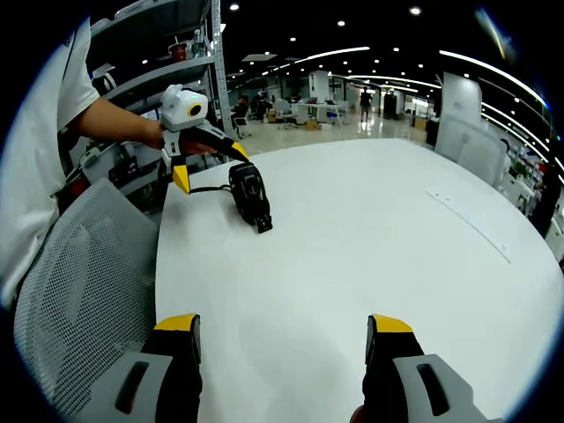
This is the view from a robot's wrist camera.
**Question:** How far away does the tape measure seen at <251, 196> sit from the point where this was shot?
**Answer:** 11.1in

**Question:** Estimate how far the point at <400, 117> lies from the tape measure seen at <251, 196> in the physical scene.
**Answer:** 244.3in

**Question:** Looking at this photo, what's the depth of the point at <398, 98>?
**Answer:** 157.2in

